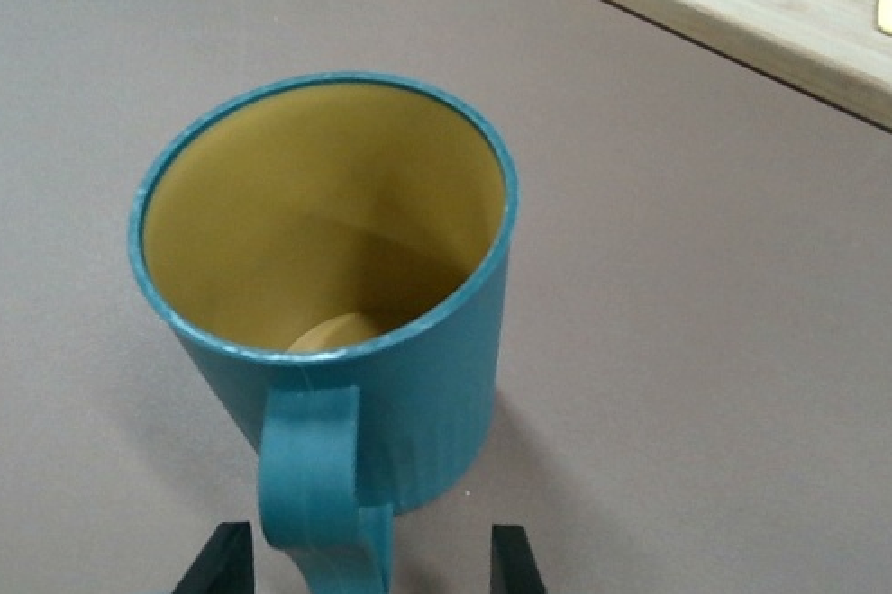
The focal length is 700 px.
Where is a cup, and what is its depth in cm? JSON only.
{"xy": [321, 233], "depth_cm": 21.1}
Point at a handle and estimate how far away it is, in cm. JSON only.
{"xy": [337, 539], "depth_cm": 12.9}
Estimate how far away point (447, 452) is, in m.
0.181
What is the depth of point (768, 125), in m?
0.293
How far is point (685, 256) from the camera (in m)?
0.255
